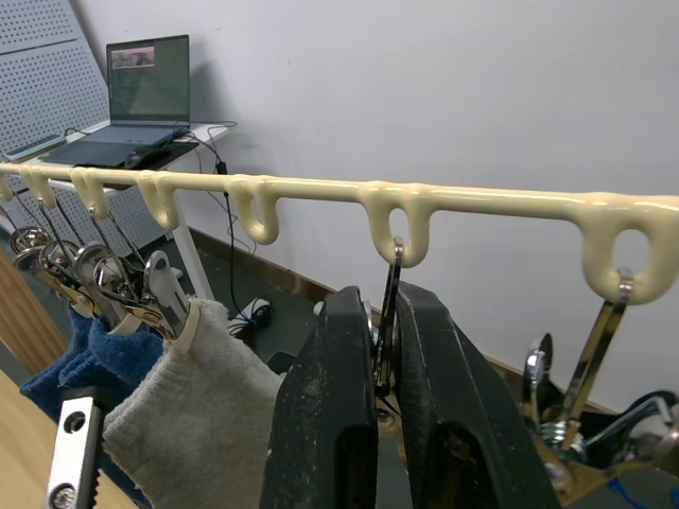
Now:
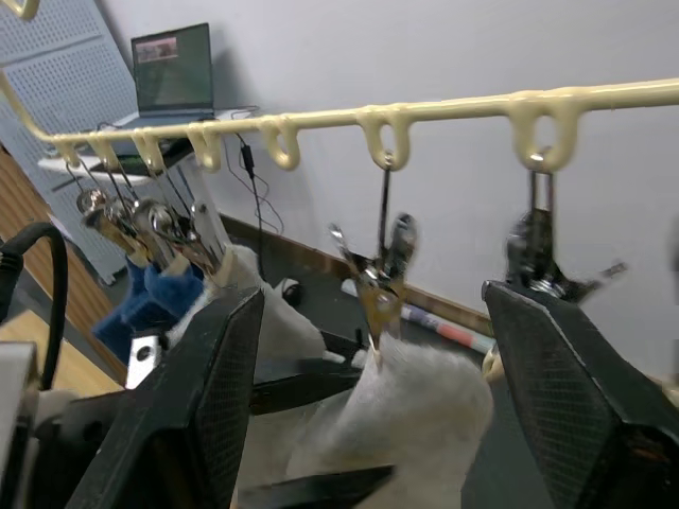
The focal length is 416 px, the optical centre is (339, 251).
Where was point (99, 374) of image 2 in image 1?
[37, 415]
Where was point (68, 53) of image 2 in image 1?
[37, 54]
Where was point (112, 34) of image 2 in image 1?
[88, 38]
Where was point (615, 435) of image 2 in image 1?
on the gripper
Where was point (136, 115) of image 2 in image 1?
[107, 122]
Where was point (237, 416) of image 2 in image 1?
on the gripper
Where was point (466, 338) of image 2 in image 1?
hidden
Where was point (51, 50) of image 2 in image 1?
[19, 49]
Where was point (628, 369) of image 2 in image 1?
on the gripper
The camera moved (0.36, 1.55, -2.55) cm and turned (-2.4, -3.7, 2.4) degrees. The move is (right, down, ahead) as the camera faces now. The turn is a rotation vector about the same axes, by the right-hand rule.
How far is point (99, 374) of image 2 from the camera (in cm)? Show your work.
In image 1: (37, 415)
Lens distortion: small
Without the rotation = (37, 415) rotated by (2.4, 3.7, -2.4) degrees = (87, 400)
Parallax in y = 400 - 374 = 26 px
Pixels from centre = 400 - 251 = 149 px
Depth = (focal length × move down - pixels from centre × move ahead) / parallax = (416 × 1.55 - 149 × (-2.55)) / 26 = (644.8 - (-379.95)) / 26 = 1024.75 / 26 = 39.4 cm
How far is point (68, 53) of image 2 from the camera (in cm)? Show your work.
In image 1: (37, 54)
Lens distortion: small
Without the rotation = (37, 54) rotated by (2.4, 3.7, -2.4) degrees = (63, 54)
Parallax in x = 63 - 68 = -5 px, too small to triangulate
Estimated depth ≈ 126.6 cm
